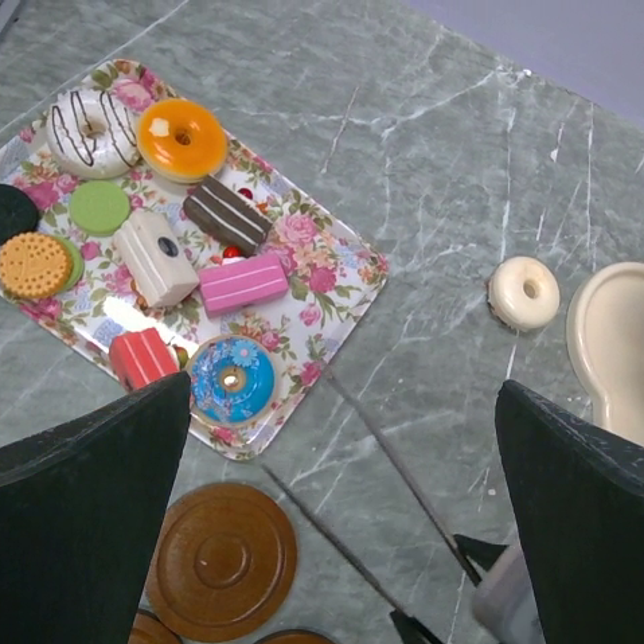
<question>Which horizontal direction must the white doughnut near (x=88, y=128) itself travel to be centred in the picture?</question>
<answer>Right.</answer>
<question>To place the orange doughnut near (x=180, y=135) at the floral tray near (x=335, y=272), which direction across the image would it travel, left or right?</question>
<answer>Right.</answer>
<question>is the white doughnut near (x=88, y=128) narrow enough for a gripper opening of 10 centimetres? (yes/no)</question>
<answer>Yes.</answer>
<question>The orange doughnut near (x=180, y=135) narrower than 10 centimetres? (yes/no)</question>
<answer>Yes.</answer>
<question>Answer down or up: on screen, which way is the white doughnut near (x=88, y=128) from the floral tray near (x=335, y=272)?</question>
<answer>Up.</answer>
